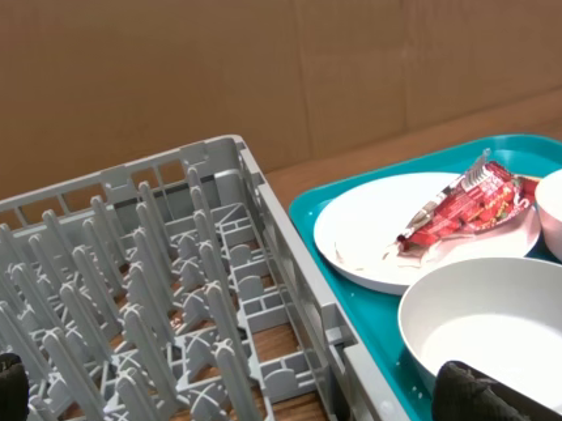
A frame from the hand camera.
How far ahead, along the approach direction, is the teal tray at (373, 311) from the gripper fingers?
0.200 m.
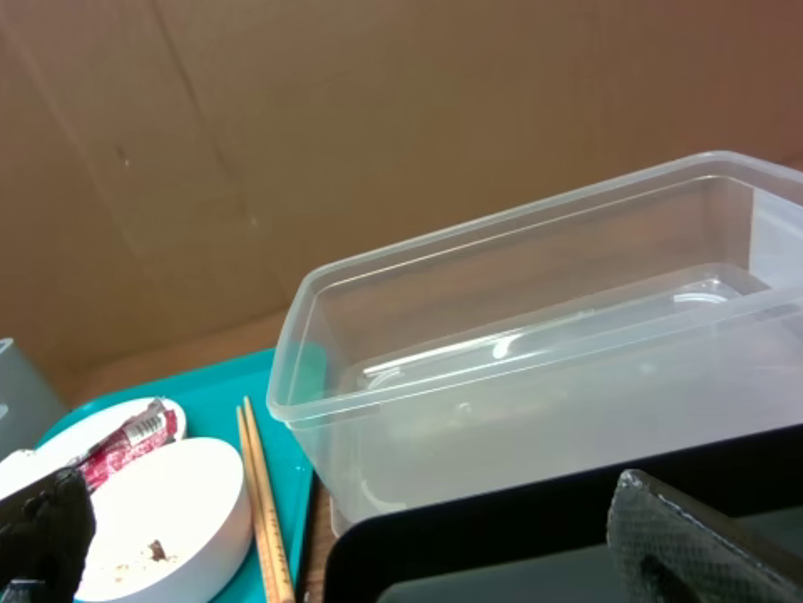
How far ahead, along the approach direction, is the chopsticks at (261, 505) from the gripper fingers?
0.191 m.
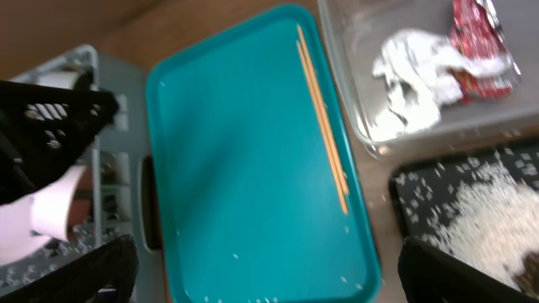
How far ahead, along the approach direction, is the chopsticks at (322, 116) from the gripper fingers?
0.275 m.
